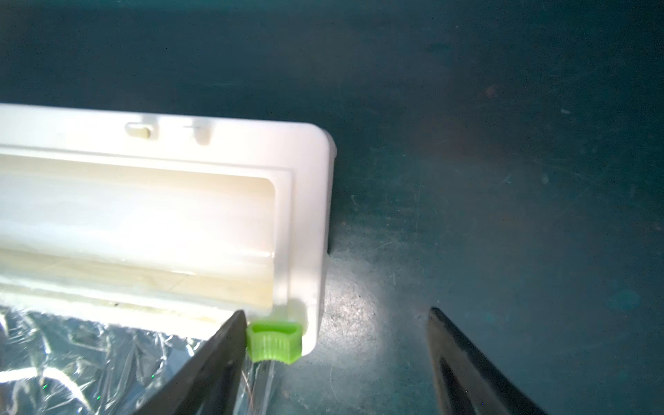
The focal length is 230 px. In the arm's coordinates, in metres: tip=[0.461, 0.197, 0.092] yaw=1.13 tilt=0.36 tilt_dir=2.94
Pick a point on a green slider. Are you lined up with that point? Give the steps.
Green slider: at (275, 341)
Where the gripper would land: (341, 261)
Offset right in the image ≈ -0.024 m
Offset up in the image ≈ -0.003 m
Image right, in the arm's axes = (cos(yaw), sin(yaw)) = (cos(1.13), sin(1.13)) = (0.427, 0.904)
Image up, in the arm's axes = (-sin(yaw), cos(yaw)) = (-0.904, 0.427)
Move = offset right × image right + offset up × image up = -0.024 × (0.427, 0.904) + (-0.003) × (-0.904, 0.427) = (-0.008, -0.023) m
New position = tip + move = (0.461, 0.197) + (-0.008, -0.023) = (0.453, 0.174) m
Distance to move = √((-0.008)² + (-0.023)²) = 0.024 m
Lined up (within 0.02 m)? 0.024 ≥ 0.02, so no
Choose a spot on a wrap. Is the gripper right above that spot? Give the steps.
Wrap: at (89, 366)
Where the gripper would land: (341, 261)
Offset right in the image ≈ -0.213 m
Offset up in the image ≈ -0.094 m
Image right, in the arm's axes = (cos(yaw), sin(yaw)) = (cos(1.13), sin(1.13)) = (0.427, 0.904)
Image up, in the arm's axes = (-sin(yaw), cos(yaw)) = (-0.904, 0.427)
Move = offset right × image right + offset up × image up = -0.213 × (0.427, 0.904) + (-0.094) × (-0.904, 0.427) = (-0.006, -0.233) m
New position = tip + move = (0.461, 0.197) + (-0.006, -0.233) = (0.455, -0.036) m
Distance to move = √((-0.006)² + (-0.233)²) = 0.233 m
Lined up (within 0.02 m)? 0.233 ≥ 0.02, so no
